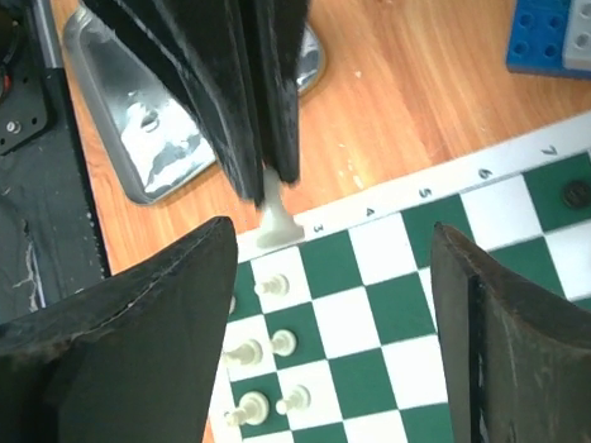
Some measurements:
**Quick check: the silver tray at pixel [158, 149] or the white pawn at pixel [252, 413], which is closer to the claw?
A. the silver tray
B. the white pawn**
B. the white pawn

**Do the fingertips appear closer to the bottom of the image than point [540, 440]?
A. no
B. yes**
A. no

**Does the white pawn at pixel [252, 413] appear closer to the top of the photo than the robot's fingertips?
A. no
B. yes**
A. no

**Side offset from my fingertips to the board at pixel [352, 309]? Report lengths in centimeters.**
0.6 cm to the right.

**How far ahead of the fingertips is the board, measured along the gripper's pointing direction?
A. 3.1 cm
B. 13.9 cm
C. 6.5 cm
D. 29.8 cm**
C. 6.5 cm

